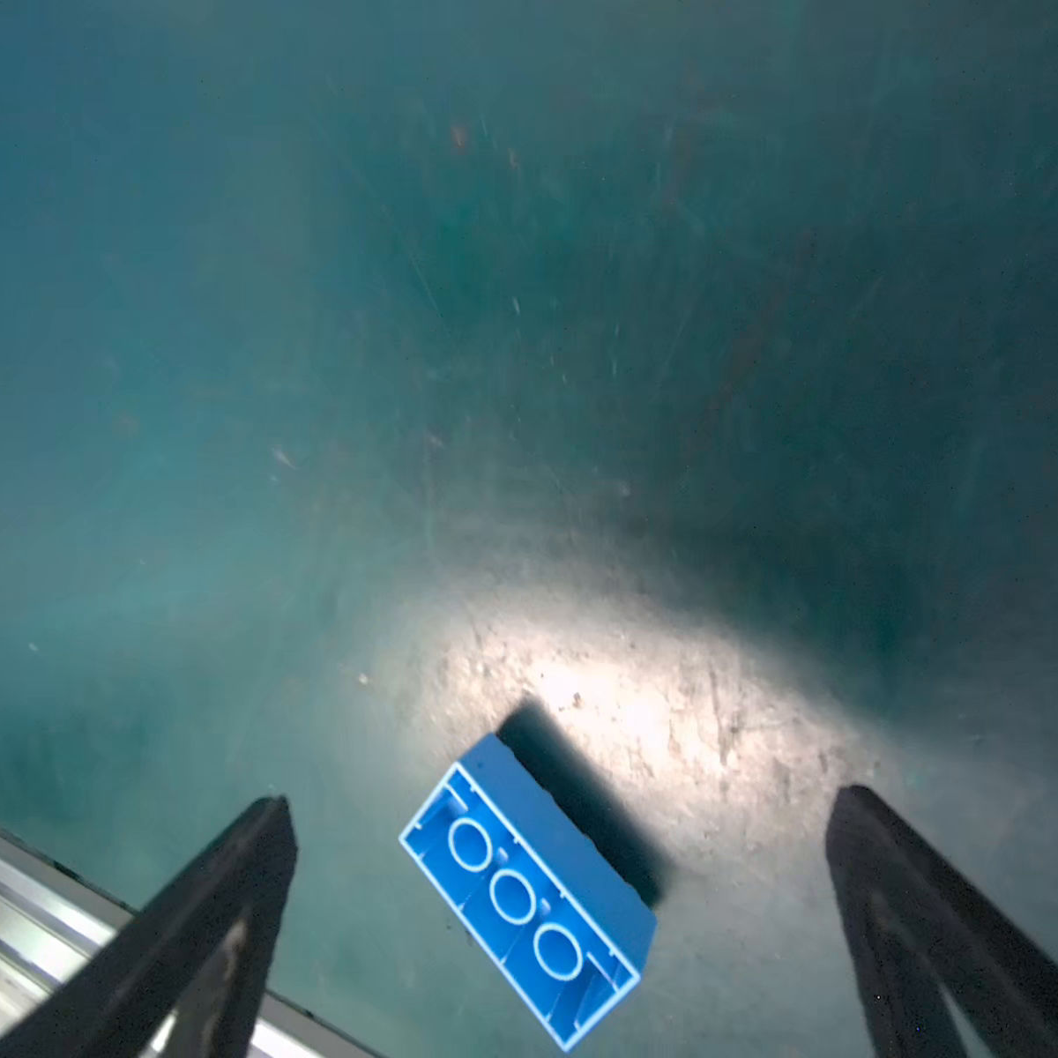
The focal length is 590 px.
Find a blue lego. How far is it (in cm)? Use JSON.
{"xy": [526, 879], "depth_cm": 14.9}
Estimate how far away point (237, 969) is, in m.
0.085
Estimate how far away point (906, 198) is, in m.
0.130
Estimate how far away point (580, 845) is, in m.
0.156
